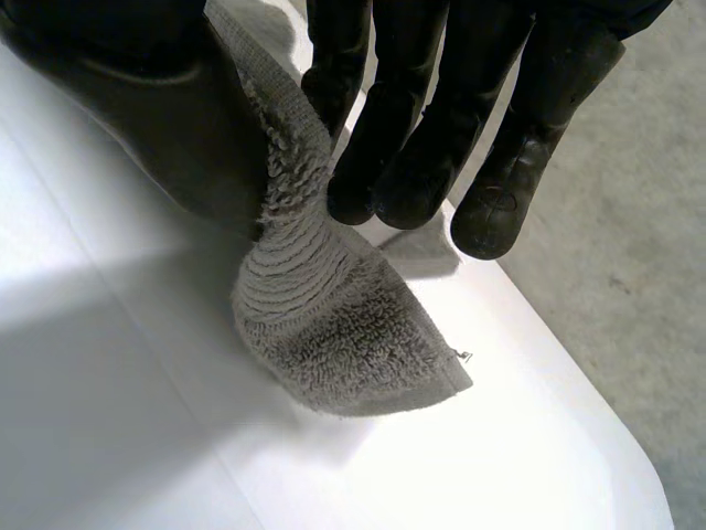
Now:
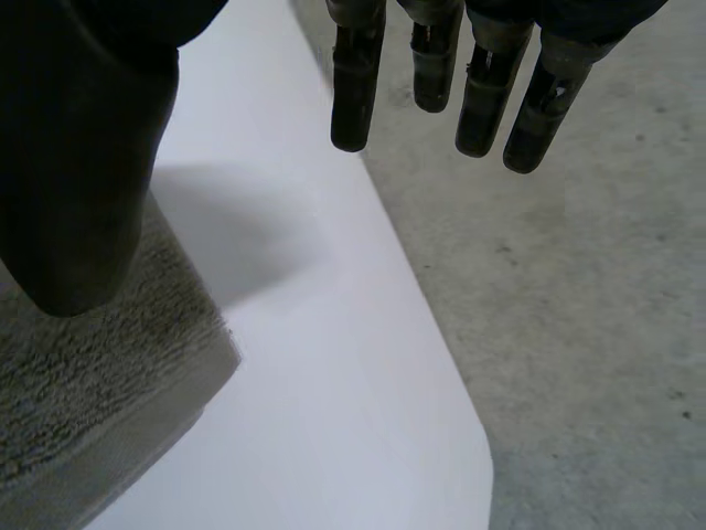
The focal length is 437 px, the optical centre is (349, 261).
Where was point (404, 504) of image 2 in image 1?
[604, 499]
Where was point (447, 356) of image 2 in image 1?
[587, 381]
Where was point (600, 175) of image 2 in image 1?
[684, 206]
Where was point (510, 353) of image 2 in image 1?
[644, 369]
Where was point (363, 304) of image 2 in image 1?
[521, 347]
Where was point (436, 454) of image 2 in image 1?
[611, 462]
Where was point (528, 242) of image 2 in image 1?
[635, 272]
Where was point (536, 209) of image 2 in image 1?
[635, 244]
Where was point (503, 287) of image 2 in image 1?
[623, 313]
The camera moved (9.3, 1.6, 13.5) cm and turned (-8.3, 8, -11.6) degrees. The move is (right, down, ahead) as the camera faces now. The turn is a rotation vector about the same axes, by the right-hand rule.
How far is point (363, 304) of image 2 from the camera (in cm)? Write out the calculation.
Match in image 1: (521, 347)
Lens distortion: small
Corrected for the turn = (521, 347) rotated by (8.3, -8, 11.6) degrees = (438, 305)
Disparity in x = 438 − 363 = 75 px
Pixels from centre = 438 − 349 = 89 px
Depth = (focal length × move right − pixels from centre × move ahead) / disparity = (437 × 9.3 − 89 × 13.5) / 75 = (4064.1 − 1201.5) / 75 = 2862.6 / 75 = 38.2 cm
